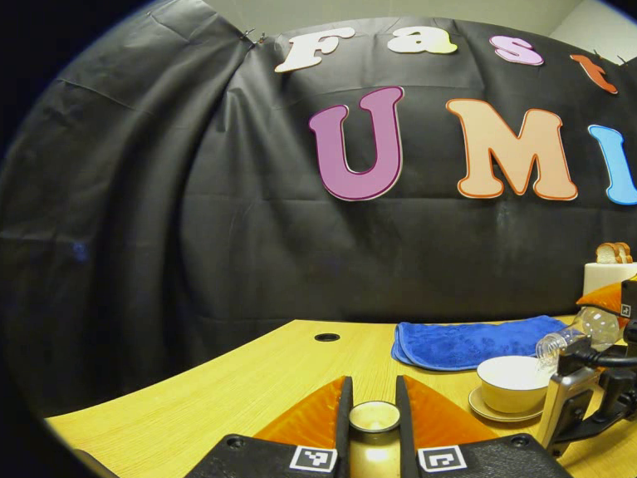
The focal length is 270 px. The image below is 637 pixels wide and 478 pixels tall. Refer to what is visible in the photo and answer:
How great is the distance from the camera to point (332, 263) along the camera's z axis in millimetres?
663

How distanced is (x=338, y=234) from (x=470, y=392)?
20.07 inches

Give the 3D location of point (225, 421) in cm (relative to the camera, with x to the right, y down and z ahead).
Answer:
(-10.5, 19.3, 19.2)

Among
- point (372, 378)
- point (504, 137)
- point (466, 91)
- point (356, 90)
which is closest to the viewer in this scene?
point (372, 378)

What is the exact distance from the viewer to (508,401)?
142mm

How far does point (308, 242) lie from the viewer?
0.69m

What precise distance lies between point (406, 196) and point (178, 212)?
56.1cm

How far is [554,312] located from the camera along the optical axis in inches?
17.47

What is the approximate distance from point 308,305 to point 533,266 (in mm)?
583

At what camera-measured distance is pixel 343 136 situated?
641 mm

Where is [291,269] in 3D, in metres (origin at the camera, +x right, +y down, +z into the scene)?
(-0.073, 0.090, 0.689)

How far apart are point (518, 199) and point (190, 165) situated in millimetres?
825

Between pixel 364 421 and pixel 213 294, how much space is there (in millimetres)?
615

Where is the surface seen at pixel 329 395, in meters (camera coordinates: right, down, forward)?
(0.001, 0.091, 0.116)

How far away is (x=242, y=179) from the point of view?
702 mm

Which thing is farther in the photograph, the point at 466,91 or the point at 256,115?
the point at 256,115

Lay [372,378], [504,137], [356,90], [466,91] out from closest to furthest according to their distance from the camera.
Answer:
[372,378]
[504,137]
[466,91]
[356,90]

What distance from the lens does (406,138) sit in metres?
0.60

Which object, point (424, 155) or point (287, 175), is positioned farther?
point (287, 175)

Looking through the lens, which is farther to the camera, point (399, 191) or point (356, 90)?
point (356, 90)

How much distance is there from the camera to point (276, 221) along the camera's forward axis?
0.71 m

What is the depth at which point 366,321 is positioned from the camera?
624 millimetres

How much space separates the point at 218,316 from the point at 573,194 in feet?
3.19
